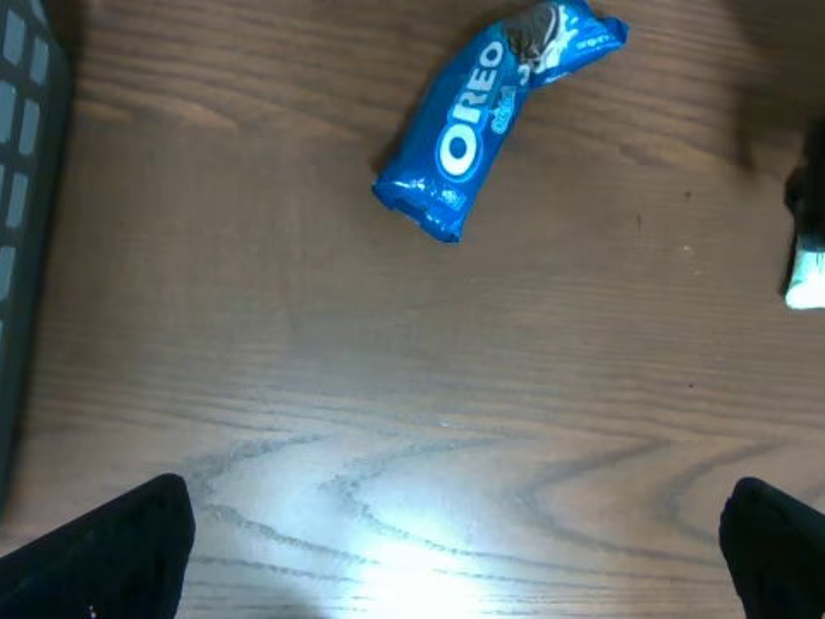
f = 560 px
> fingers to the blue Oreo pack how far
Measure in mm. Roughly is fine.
About 291 mm.
